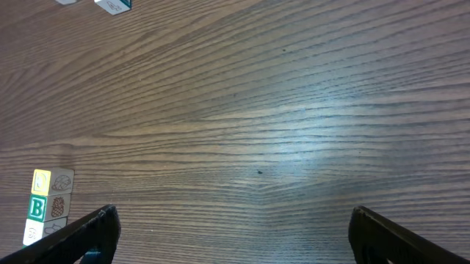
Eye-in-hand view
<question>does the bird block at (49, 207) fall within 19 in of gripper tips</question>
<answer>yes</answer>
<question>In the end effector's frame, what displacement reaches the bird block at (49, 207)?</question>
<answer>8.6 in to the left, 5.1 in down, 5.7 in forward</answer>
